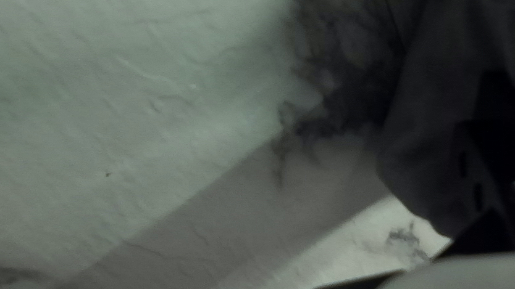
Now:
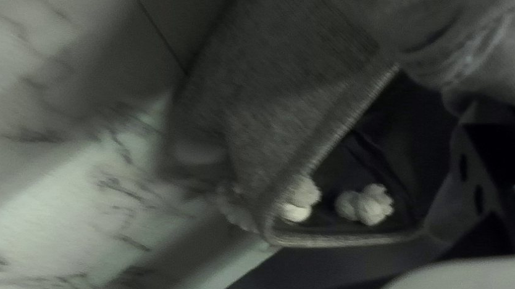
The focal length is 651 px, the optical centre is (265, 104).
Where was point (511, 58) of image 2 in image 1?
moved
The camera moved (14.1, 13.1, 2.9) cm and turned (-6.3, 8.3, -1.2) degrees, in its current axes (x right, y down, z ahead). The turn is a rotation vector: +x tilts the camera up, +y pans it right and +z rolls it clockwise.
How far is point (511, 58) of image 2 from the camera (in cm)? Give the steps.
Same point in image 1: it moved, so can't triangulate
Depth ≈ 13.1 cm
